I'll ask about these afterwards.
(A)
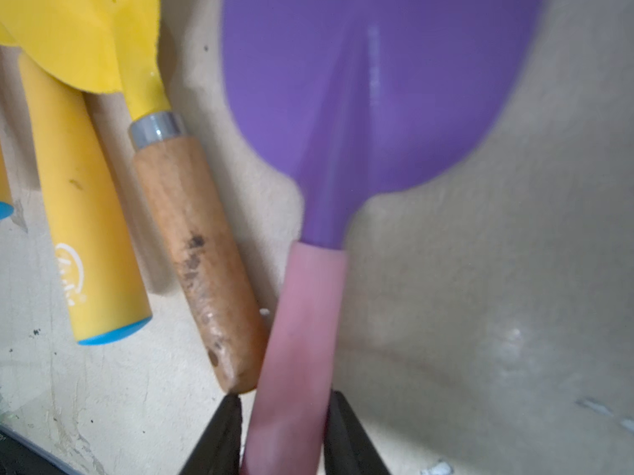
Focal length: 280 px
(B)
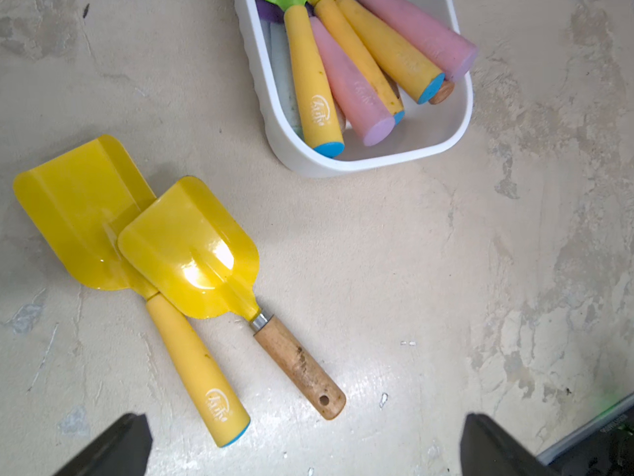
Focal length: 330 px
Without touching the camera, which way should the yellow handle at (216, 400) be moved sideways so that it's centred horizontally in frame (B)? Right
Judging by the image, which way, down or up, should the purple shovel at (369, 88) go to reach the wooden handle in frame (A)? Down
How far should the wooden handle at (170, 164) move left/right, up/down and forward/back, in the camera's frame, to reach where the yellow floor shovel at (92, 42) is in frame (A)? Left: 0.030m, then up: 0.041m, then forward: 0.010m
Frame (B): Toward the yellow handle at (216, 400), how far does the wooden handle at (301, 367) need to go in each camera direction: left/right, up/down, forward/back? Left: 0.053m, then down: 0.011m, then back: 0.024m
